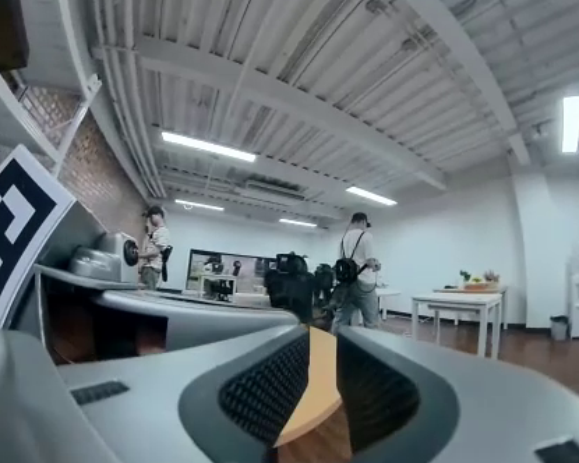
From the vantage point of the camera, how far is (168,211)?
4.48m

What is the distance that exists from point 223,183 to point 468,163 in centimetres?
464.5

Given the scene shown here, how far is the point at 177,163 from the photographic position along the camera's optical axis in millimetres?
3762

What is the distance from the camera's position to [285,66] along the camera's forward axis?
165.1 cm

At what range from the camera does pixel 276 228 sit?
17.323ft

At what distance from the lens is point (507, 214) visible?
6.854ft

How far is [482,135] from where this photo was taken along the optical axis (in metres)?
1.91

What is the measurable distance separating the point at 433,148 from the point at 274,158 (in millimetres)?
2496

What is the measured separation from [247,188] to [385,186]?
2.77 meters

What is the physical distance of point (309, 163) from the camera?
3.46 metres

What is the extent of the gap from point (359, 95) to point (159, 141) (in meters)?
2.80

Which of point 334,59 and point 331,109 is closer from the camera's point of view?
point 334,59

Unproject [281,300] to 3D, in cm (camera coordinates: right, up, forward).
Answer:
(-7.7, -57.1, 172.4)

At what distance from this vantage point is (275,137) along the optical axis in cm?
280.1

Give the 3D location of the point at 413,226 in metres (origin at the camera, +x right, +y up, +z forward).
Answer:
(2.396, 0.075, 3.628)

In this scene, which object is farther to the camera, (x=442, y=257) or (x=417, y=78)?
(x=442, y=257)

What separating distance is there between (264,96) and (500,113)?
2.32m

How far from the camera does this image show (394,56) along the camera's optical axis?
131.8 centimetres

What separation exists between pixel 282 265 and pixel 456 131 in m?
2.69

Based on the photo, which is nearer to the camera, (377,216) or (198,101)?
(198,101)

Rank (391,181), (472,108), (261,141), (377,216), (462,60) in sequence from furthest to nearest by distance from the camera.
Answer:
(377,216)
(391,181)
(261,141)
(472,108)
(462,60)

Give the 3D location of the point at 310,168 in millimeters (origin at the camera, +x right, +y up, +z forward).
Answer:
(352, 1124, 3606)

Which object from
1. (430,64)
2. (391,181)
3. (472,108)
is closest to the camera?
(430,64)
